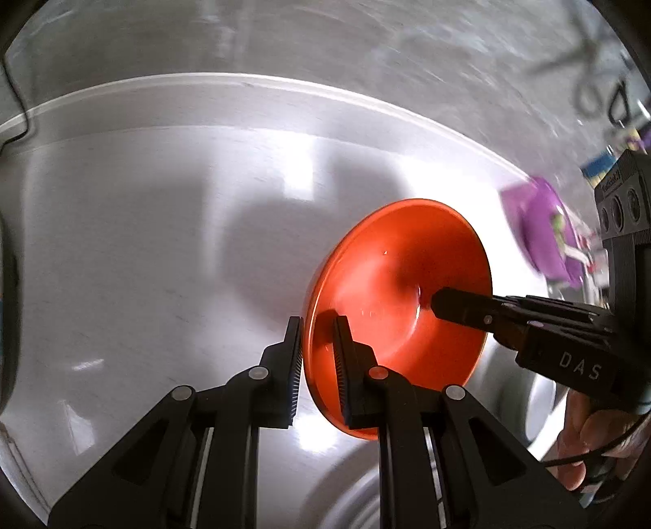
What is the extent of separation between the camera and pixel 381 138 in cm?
21.9

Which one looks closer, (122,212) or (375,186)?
(122,212)

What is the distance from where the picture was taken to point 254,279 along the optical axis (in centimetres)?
18.0

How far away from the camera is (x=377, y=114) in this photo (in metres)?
0.187

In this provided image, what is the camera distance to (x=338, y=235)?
207 mm

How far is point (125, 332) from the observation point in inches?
5.58

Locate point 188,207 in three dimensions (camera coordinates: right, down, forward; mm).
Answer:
(-99, -42, 171)

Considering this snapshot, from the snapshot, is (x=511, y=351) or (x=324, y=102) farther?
(x=511, y=351)

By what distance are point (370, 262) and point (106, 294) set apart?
194 millimetres

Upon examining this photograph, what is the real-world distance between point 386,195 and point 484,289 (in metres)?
0.129

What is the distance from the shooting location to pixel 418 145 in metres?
0.228

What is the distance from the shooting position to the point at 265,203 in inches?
7.51

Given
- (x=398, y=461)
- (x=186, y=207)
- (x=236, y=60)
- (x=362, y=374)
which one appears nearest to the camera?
(x=398, y=461)

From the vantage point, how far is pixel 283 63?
0.451ft

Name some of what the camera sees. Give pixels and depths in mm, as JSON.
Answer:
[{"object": "glossy orange plastic bowl", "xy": [399, 301], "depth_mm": 153}]

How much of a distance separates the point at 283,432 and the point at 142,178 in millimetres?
237

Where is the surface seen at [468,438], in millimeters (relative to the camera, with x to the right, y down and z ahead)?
(40, 47, 45)

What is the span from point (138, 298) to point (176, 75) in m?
0.170
